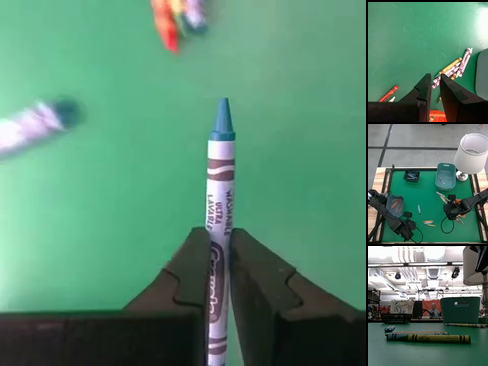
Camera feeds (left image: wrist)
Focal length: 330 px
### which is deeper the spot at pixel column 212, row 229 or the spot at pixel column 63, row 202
the spot at pixel column 63, row 202

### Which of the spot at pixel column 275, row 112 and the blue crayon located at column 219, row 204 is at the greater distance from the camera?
the spot at pixel column 275, row 112

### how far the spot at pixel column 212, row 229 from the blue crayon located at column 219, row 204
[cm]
0.8 cm

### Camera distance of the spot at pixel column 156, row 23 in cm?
19.2 cm

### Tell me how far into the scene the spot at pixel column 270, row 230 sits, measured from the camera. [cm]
19.3 cm

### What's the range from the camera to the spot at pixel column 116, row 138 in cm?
20.6 cm

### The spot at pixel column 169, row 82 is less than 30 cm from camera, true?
yes

